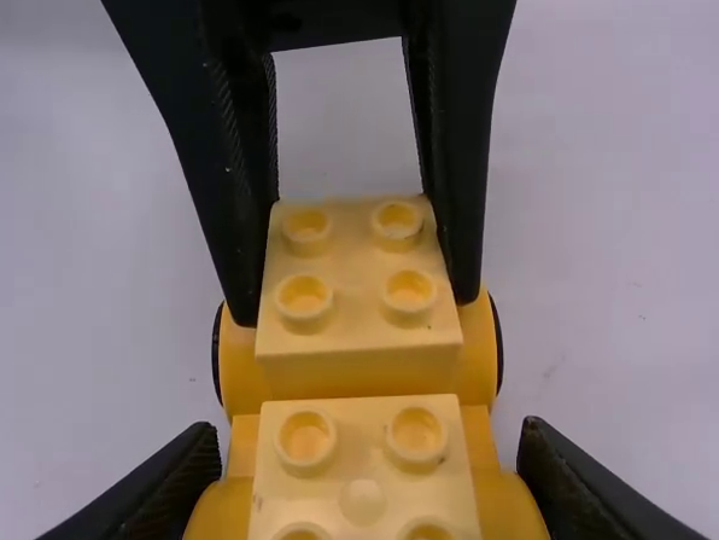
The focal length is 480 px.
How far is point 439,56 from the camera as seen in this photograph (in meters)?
0.07

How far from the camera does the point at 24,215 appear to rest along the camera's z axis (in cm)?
16.6

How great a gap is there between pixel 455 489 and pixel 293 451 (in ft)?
0.08

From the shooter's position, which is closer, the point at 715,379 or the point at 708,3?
the point at 715,379

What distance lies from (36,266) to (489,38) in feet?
0.49

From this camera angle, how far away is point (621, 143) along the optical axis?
0.18m

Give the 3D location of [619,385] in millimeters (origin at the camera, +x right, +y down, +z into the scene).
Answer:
(66, 29, 118)

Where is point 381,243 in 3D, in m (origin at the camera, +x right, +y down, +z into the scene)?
(0.004, -0.005, 0.089)

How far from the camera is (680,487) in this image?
102mm

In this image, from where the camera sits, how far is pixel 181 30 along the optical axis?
0.07m

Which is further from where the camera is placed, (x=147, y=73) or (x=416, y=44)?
(x=416, y=44)

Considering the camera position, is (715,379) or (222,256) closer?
(222,256)

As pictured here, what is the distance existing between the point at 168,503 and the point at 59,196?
0.14 meters

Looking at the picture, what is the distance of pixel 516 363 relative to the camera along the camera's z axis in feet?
0.40

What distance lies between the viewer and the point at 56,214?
166mm

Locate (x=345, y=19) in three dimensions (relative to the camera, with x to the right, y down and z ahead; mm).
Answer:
(-3, -62, 117)

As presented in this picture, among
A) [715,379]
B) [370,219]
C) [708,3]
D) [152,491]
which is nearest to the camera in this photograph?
[152,491]

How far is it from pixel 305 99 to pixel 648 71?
0.529 ft

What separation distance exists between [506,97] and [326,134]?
8.2 cm

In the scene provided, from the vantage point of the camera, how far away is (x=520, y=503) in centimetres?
7.3

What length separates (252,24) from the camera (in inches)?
4.15

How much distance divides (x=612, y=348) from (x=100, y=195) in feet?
0.57

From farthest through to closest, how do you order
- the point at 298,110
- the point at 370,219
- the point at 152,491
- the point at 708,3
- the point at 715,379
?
the point at 708,3 > the point at 298,110 > the point at 715,379 > the point at 370,219 > the point at 152,491
